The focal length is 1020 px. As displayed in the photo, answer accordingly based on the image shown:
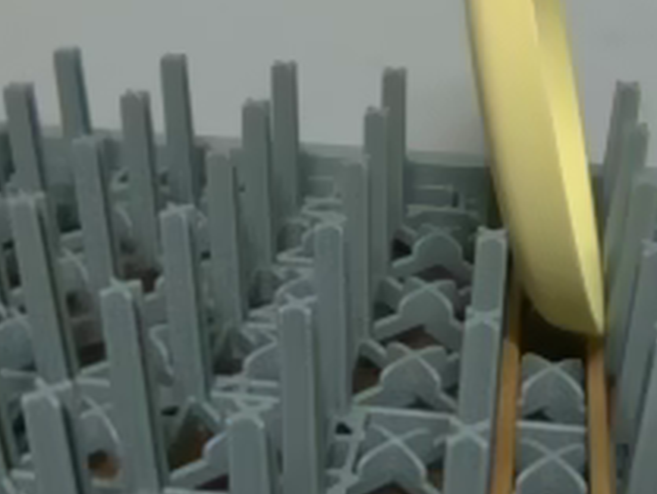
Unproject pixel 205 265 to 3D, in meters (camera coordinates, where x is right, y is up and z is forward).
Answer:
(-0.057, -0.010, 0.486)

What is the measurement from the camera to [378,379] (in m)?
0.404

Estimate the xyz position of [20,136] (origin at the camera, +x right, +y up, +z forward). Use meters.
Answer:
(-0.151, 0.053, 0.519)

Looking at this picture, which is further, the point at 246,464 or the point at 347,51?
the point at 347,51

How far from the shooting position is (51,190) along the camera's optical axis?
1.769 ft

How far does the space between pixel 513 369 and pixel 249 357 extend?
0.104 metres

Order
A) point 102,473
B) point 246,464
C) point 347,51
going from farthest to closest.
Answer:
point 347,51 > point 102,473 > point 246,464

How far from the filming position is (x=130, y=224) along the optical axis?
518 mm

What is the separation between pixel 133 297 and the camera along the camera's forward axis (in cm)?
31.1

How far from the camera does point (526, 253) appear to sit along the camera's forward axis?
333mm

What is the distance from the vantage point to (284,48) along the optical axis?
61.7 cm

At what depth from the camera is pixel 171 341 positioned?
1.243 feet

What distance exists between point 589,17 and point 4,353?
35.9 cm

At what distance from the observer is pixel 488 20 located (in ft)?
1.019

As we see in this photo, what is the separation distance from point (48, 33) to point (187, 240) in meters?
0.333

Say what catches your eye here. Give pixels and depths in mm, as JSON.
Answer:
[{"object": "plate", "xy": [532, 80], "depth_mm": 308}]

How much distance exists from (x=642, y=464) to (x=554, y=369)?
0.086 meters

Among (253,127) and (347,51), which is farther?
(347,51)
